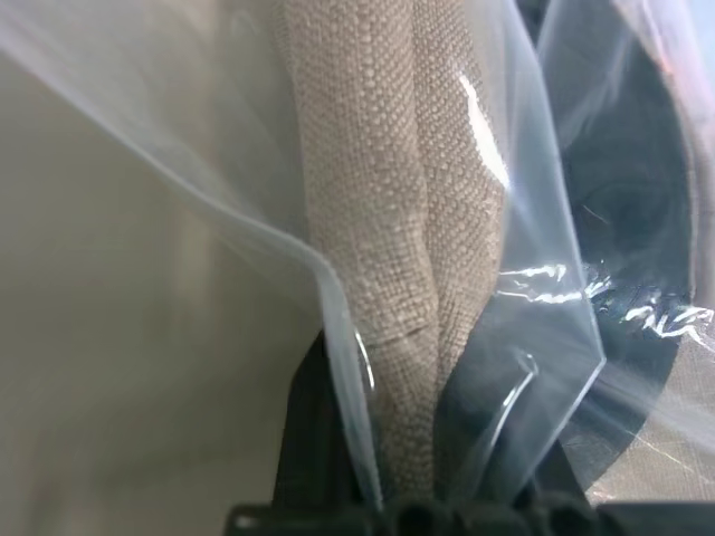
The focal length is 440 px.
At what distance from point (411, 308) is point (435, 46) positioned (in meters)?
0.048

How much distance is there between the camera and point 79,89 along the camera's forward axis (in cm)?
8.6

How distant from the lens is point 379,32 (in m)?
0.066

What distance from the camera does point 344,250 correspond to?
6.4 centimetres

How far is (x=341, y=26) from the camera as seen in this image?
0.066 metres

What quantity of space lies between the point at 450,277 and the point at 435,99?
31mm

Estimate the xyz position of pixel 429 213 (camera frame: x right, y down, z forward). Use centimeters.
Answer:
(1.2, -0.9, 7.1)

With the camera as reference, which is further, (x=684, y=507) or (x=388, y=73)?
(x=388, y=73)

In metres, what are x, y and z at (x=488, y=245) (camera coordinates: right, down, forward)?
(0.024, -0.004, 0.078)

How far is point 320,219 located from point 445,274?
0.022 metres

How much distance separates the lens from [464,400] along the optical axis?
6.6cm

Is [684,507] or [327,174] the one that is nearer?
[684,507]

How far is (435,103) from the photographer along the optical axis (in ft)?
0.247

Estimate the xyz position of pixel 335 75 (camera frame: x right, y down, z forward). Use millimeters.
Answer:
(-3, -28, 66)

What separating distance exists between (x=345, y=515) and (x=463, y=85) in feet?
0.241

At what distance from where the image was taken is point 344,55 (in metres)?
0.065

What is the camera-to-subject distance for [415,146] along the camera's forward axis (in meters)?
0.068

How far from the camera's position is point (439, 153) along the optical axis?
7.4 centimetres
